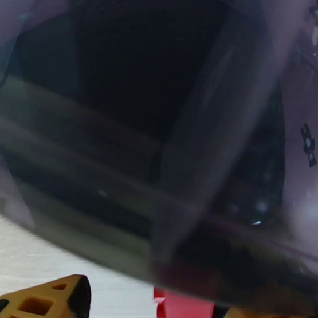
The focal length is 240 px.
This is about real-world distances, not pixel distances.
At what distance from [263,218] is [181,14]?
9.2 centimetres

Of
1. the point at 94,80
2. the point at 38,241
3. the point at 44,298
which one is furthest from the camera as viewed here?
the point at 38,241

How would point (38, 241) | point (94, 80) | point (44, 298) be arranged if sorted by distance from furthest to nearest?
point (38, 241) → point (94, 80) → point (44, 298)

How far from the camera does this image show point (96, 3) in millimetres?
77

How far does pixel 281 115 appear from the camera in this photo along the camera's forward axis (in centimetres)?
8.6

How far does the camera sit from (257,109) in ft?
0.282

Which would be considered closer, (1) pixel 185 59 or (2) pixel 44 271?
(1) pixel 185 59

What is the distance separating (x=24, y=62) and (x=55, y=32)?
0.018 metres

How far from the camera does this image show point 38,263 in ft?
0.379

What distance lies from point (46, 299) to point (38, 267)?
64 mm

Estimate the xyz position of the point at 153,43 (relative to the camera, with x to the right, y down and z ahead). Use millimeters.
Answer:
(-1, -41, 79)

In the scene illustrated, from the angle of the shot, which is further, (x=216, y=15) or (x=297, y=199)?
(x=297, y=199)

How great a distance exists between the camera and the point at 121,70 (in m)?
0.083

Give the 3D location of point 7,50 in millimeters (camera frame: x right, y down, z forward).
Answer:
(-63, -47, 78)

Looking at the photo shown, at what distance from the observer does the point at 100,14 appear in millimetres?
78

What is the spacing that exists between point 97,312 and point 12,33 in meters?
0.163

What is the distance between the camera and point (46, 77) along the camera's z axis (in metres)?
0.083

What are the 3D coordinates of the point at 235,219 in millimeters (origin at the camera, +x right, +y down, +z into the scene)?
(34, 26, 100)

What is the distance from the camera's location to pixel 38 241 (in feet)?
0.360

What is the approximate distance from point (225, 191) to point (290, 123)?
39 mm

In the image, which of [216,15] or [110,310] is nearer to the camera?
[216,15]

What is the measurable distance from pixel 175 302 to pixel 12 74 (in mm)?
112

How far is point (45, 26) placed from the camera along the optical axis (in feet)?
0.256
